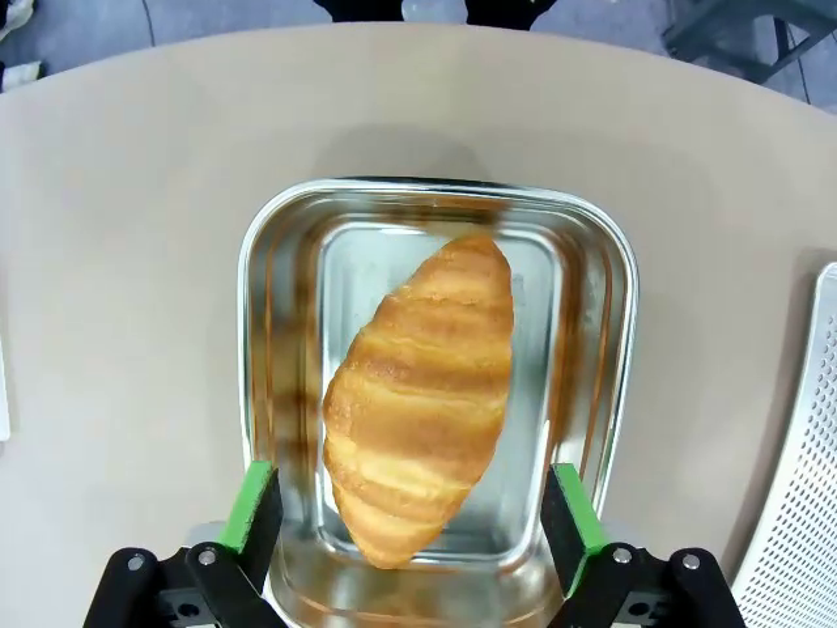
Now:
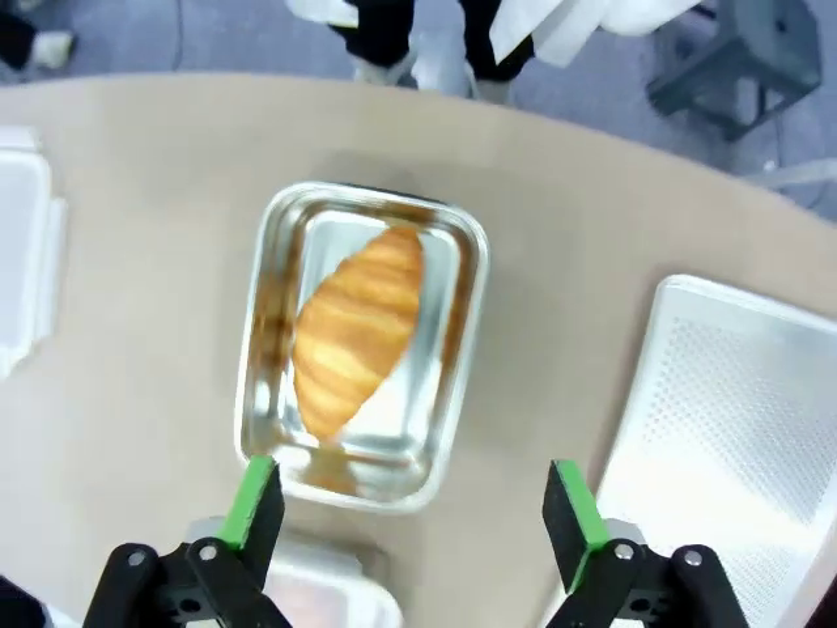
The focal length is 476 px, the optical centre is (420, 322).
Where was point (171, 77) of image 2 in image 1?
[96, 66]
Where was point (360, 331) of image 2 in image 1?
[430, 421]
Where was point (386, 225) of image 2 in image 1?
[446, 236]
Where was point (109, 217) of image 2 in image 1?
[44, 274]
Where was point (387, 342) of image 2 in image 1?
[475, 430]
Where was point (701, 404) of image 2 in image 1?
out of view
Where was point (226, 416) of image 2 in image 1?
hidden
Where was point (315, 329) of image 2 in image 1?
[356, 425]
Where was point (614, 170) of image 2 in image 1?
[750, 122]
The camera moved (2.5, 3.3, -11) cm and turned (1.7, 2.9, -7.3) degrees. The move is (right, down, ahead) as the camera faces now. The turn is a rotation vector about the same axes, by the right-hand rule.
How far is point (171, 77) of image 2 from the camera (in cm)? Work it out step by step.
Match in image 1: (96, 66)
Lens distortion: too large to triangulate
Estimated depth ~ 28.5 cm
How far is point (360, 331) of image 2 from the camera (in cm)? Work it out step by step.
Match in image 1: (430, 421)
Lens distortion: small
Without the rotation = (430, 421) rotated by (-1.7, -2.9, 7.3) degrees = (392, 435)
Shift in y = 435 - 331 = 104 px
Pixels from centre = 435 - 322 = 113 px
Depth = (focal length * move down - pixels from centre * move ahead) / shift = (476 * 3.3 - 113 * (-11)) / 104 = (1570.8 - (-1243)) / 104 = 2813.8 / 104 = 27.1 cm
